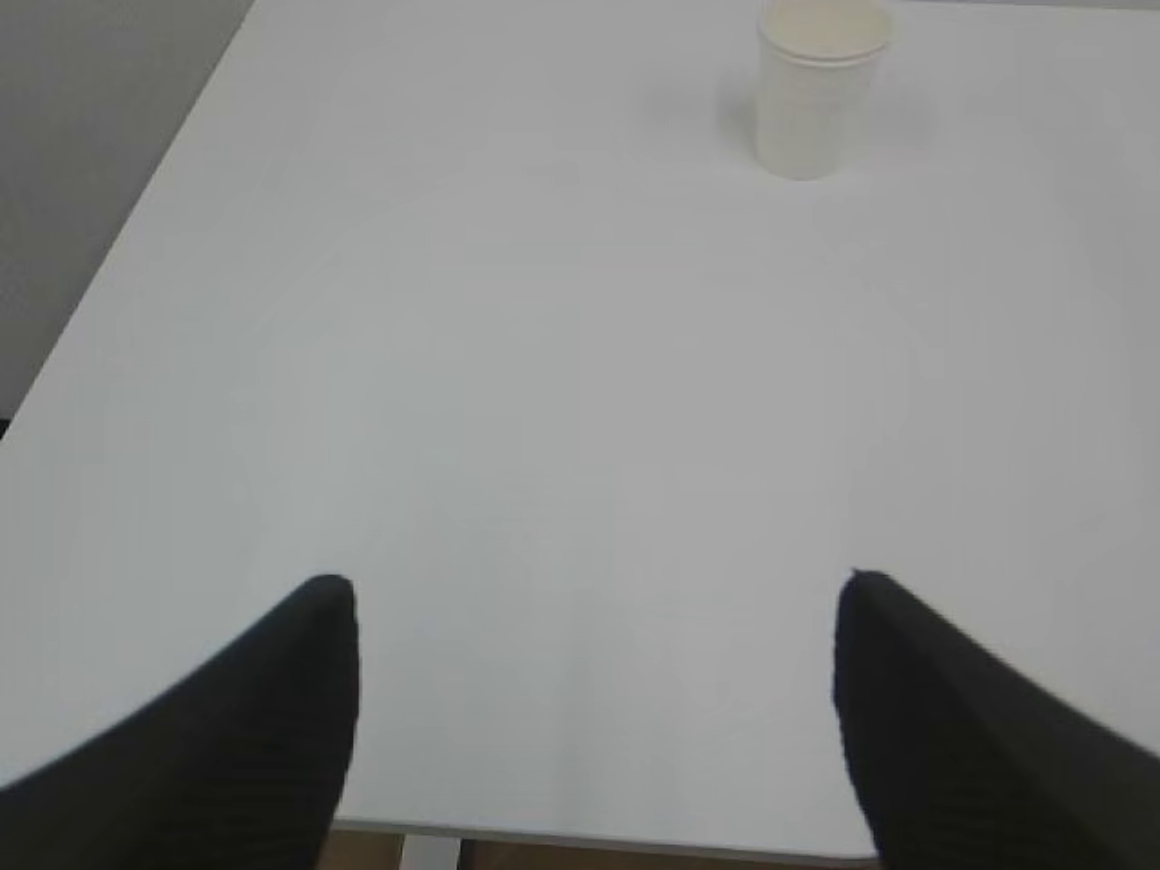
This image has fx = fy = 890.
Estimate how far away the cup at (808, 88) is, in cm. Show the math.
Physical size ≈ 6.3 cm
Endpoints: (756, 86), (871, 92)
Apparent size = √((871 - 756)² + (92 - 86)²) = 115 px
Distance from the camera = focal length · physical size / apparent size = 890 · 6.3 / 115 = 48.8 cm
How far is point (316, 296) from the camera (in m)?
0.486
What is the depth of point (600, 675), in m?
0.353
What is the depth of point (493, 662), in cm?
35.6
